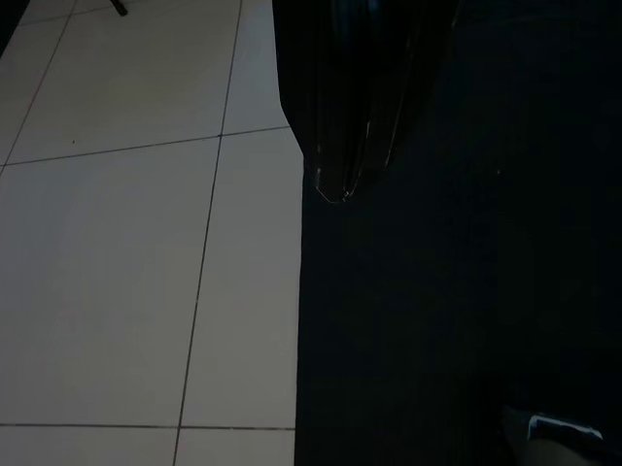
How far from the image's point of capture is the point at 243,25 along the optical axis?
104.3 cm

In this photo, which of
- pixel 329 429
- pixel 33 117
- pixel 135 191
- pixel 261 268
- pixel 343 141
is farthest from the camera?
pixel 33 117

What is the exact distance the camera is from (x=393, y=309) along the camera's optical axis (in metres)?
0.624

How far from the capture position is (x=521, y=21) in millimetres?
841

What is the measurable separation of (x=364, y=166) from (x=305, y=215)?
659mm

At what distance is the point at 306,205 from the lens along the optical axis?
0.750 meters

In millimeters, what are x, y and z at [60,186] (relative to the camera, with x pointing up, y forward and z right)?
(129, 918, -603)

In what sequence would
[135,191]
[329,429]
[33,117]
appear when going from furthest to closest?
[33,117], [135,191], [329,429]

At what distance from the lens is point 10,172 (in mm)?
973

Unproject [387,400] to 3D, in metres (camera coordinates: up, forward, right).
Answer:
(-0.238, 0.569, 0.113)

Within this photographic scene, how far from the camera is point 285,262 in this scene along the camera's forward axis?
71.9 centimetres

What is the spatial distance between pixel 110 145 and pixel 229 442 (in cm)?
74.9

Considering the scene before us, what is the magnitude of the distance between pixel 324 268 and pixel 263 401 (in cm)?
24.1

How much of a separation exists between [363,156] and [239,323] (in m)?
0.644

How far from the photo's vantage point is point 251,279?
2.365 feet

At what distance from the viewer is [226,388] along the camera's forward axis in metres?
0.640

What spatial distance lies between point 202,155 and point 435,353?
639mm

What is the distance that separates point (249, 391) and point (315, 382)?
114mm

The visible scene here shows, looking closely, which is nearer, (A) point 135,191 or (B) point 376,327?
(B) point 376,327

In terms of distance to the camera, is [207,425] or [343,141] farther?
[207,425]

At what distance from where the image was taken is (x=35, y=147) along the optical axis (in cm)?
99.8

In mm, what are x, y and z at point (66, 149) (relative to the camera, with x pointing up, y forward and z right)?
(233, 971, -623)
